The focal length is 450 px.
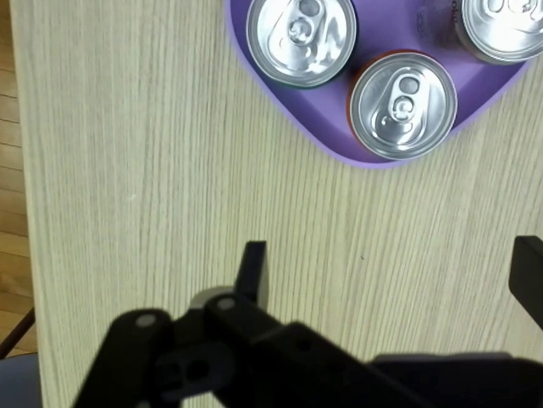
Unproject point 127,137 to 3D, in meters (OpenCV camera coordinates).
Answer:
(-0.110, -0.051, 0.360)

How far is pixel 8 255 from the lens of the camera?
4.136 feet

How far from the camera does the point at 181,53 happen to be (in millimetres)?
339

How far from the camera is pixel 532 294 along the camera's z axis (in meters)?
0.14

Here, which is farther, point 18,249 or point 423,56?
point 18,249

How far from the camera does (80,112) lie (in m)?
0.36

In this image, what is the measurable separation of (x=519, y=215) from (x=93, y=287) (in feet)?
1.17

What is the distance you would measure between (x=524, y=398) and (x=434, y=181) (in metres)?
0.28

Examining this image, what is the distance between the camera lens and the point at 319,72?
22.5cm

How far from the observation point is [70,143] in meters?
0.37

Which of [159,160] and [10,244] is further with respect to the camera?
[10,244]

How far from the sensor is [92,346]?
1.374 ft

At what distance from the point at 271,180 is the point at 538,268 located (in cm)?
24.0

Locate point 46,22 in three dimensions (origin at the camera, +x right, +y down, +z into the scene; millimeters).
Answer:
(-162, -131, 344)

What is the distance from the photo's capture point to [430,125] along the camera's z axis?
0.739ft

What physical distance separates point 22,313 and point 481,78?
1.35m

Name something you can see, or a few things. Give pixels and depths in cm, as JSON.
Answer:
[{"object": "orange can", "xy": [403, 105], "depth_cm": 22.3}]

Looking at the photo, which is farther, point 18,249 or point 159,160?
point 18,249
